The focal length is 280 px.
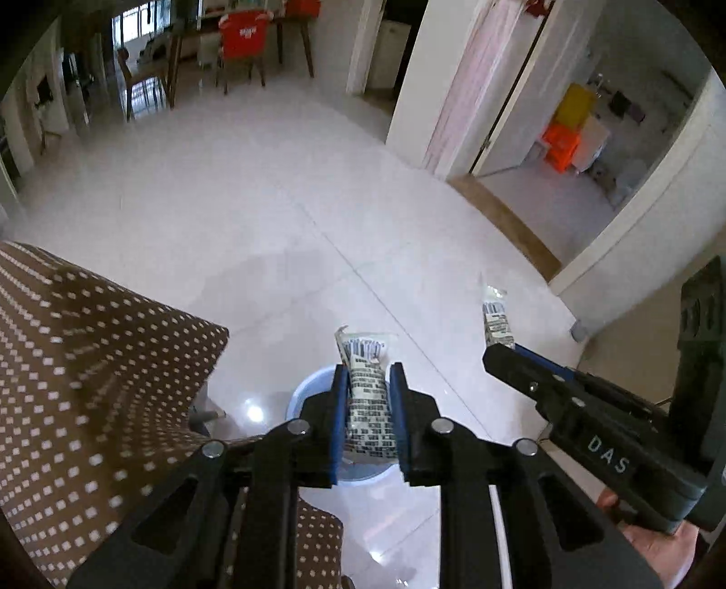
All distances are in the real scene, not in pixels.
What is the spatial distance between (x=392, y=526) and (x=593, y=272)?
1.240 m

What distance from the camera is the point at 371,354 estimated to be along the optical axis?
4.96 inches

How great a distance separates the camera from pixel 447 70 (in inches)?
35.25

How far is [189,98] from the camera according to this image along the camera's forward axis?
5.208 feet

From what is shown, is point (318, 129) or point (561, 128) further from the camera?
point (561, 128)

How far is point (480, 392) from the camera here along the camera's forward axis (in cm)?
82.8

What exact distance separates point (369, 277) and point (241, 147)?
1076 millimetres

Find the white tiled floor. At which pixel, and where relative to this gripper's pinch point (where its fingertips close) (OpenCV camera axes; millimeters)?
(272, 204), offset (-387, -448, 923)

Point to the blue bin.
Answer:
(301,393)

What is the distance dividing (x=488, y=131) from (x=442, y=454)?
5.344 ft

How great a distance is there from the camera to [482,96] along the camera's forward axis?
36.24 inches

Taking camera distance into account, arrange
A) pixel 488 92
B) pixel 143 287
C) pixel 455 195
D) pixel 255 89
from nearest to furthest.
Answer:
pixel 143 287 < pixel 488 92 < pixel 455 195 < pixel 255 89

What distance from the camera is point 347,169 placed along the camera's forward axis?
1.269 meters

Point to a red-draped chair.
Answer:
(242, 32)

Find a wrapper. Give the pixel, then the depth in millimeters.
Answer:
(366, 403), 97 millimeters

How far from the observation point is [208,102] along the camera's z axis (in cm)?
154.3

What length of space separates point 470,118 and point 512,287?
32.43 inches

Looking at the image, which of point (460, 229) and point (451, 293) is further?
point (460, 229)

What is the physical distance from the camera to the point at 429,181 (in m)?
1.364

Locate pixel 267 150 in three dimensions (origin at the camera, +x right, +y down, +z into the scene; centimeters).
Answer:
(-52.2, -82.0, 125.7)

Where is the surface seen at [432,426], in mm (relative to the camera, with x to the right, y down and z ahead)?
(20, 36, 75)

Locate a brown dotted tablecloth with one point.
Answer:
(91, 362)
